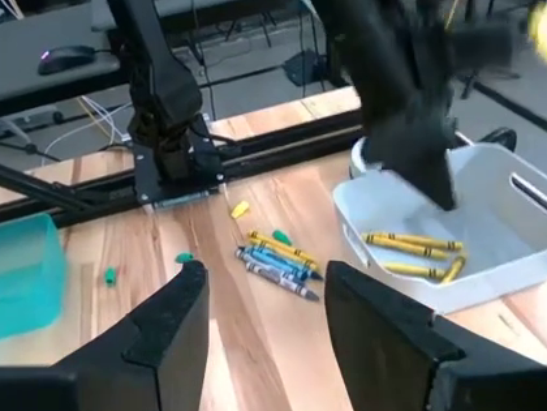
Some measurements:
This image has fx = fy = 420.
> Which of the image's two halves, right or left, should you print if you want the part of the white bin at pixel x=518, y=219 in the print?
right
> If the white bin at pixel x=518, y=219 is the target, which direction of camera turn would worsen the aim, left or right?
left
